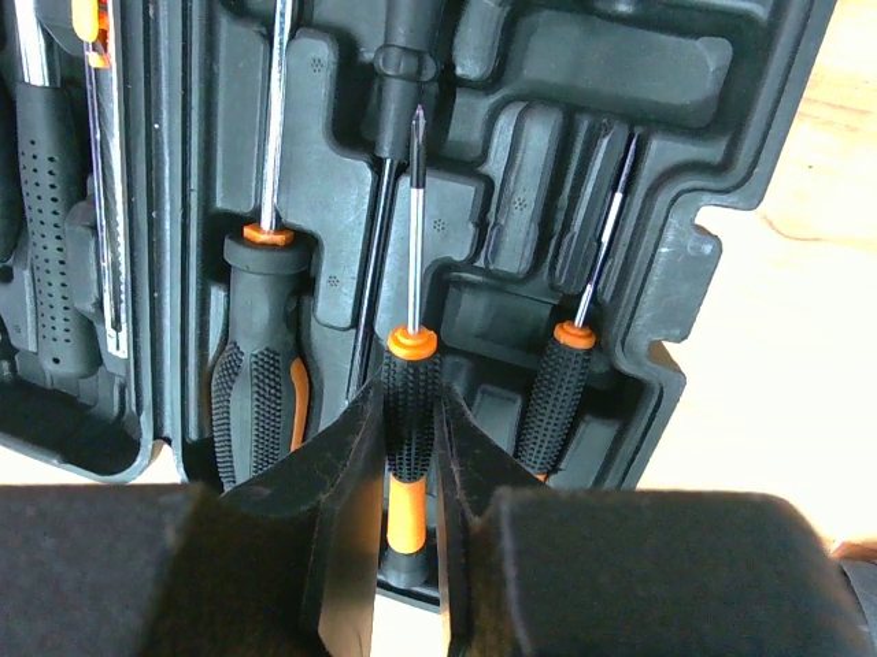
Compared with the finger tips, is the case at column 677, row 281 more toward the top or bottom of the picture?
Top

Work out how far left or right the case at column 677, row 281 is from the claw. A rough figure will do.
Right 6 centimeters

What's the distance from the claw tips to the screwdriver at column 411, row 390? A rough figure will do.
About 2 centimeters

